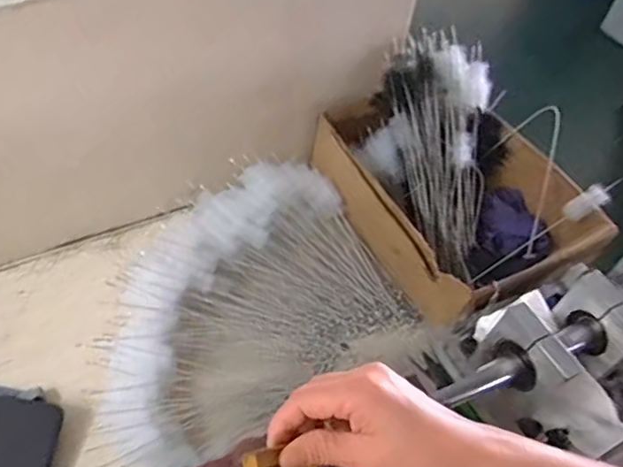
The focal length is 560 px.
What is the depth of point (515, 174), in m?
0.53
